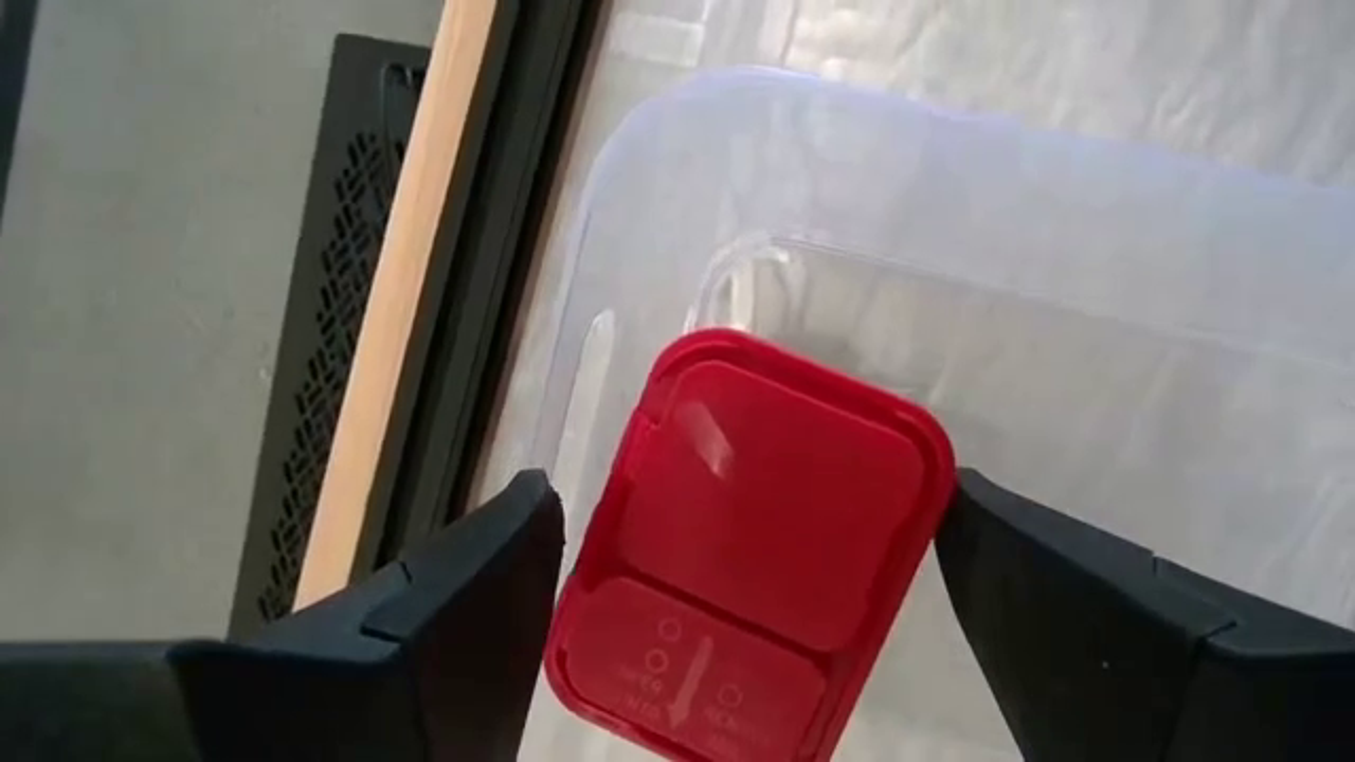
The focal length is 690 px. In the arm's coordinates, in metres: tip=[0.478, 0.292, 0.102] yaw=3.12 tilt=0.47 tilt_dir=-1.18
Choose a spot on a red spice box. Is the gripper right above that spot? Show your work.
Red spice box: pixel (739, 555)
Where the gripper would land: (747, 508)
Gap right in the image ≈ 0.001 m
Gap up in the image ≈ -0.005 m
Image right, in the arm's axes = (cos(yaw), sin(yaw)) = (cos(3.12), sin(3.12)) = (-1.000, 0.022)
Image up, in the arm's axes = (-sin(yaw), cos(yaw)) = (-0.022, -1.000)
Move = gap right * image right + gap up * image up = 0.001 * (-1.000, 0.022) + (-0.005) * (-0.022, -1.000) = (-0.001, 0.005) m
Target = tip + move = (0.478, 0.292) + (-0.001, 0.005) = (0.477, 0.297) m
Distance to move = sqrt((-0.001)^2 + 0.005^2) = 0.005 m
Lined up (within 0.02 m)? 0.005 < 0.02, so yes
